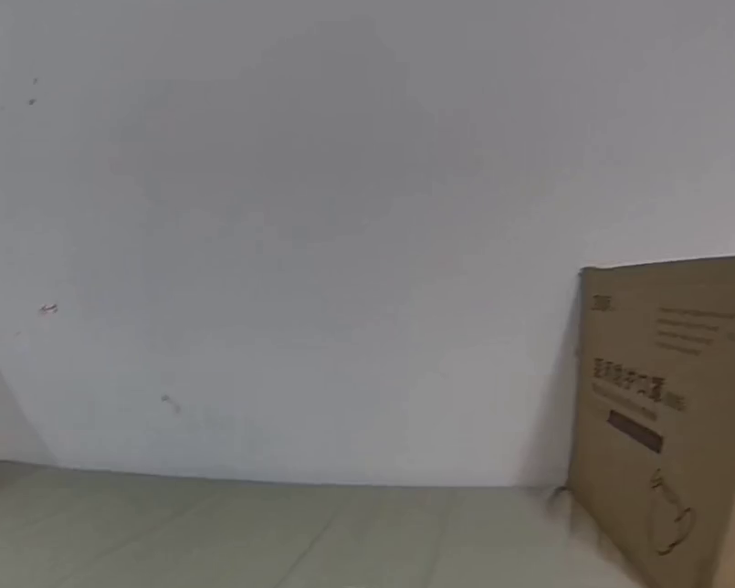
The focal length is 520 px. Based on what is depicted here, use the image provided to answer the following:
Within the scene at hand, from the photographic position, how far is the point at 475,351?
1.127 m

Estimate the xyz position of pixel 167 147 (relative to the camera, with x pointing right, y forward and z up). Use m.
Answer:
(-0.459, 1.134, 0.353)

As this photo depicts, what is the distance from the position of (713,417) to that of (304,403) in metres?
0.820

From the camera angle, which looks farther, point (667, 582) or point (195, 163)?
point (195, 163)

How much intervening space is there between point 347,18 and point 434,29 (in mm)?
200

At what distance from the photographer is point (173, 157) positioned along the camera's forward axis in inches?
44.64

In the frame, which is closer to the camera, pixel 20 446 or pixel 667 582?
pixel 667 582

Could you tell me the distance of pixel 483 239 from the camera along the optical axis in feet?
3.691

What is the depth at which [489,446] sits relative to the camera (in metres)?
1.126

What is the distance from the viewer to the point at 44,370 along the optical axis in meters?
1.138

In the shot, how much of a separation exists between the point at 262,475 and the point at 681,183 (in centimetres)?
122.8

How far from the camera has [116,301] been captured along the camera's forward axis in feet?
3.729

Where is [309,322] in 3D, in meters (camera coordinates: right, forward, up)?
(-0.126, 1.130, -0.062)

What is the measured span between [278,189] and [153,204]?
0.976ft

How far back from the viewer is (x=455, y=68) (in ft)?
3.682

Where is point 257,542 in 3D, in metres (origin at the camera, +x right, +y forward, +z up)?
(-0.186, 0.793, -0.416)

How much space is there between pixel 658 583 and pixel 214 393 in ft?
3.185

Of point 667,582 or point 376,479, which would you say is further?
point 376,479

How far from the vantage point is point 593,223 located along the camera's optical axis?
1120 millimetres

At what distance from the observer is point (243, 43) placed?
113.0 centimetres

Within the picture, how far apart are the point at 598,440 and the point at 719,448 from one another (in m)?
0.422
